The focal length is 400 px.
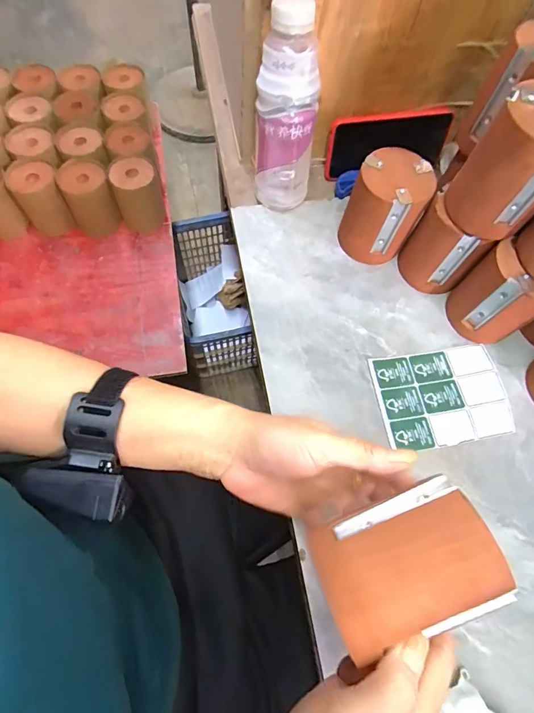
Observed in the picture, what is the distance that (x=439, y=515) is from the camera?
231 millimetres

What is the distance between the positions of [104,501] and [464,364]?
37.8 cm

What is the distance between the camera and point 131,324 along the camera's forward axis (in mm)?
697

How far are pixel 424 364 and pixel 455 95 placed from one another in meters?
0.342

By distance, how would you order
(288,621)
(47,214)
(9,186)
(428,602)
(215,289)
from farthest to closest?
(215,289) → (47,214) → (9,186) → (288,621) → (428,602)

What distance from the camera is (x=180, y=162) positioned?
146.4 cm

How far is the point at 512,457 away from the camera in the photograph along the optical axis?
1.319 feet

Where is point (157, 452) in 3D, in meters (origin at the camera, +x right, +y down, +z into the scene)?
(-0.080, 0.070, 0.288)

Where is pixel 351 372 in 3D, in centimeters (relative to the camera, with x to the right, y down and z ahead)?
(9.1, 1.7, 42.8)

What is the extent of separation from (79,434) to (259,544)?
30.8cm

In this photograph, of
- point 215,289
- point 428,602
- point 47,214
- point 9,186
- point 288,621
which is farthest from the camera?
point 215,289

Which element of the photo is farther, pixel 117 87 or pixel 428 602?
pixel 117 87

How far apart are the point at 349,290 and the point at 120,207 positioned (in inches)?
19.84

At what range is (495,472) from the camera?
0.395 meters

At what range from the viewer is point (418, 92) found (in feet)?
1.573

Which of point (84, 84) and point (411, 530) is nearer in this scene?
point (411, 530)

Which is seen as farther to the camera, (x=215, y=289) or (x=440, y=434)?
(x=215, y=289)

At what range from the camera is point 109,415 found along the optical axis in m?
0.275

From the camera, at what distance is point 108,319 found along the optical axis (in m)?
0.703

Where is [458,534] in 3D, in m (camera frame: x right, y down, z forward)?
(0.107, 0.099, 0.221)

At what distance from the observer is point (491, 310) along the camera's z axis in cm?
40.6

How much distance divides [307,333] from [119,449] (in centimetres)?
23.4

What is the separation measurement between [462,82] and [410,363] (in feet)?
1.141
